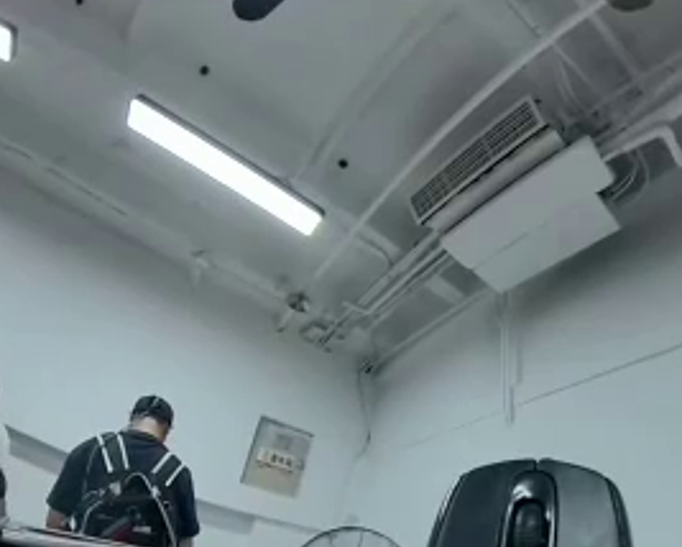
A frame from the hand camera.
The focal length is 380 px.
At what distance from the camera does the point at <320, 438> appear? Somewhere near 10.2 ft.
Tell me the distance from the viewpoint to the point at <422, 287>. Roughly 9.6 ft.
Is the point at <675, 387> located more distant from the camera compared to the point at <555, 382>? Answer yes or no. No
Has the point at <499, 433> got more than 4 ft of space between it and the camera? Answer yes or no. Yes
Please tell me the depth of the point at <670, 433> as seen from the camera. That's 3.1 ft.
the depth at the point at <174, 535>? It's roughly 3.6 ft from the lens.
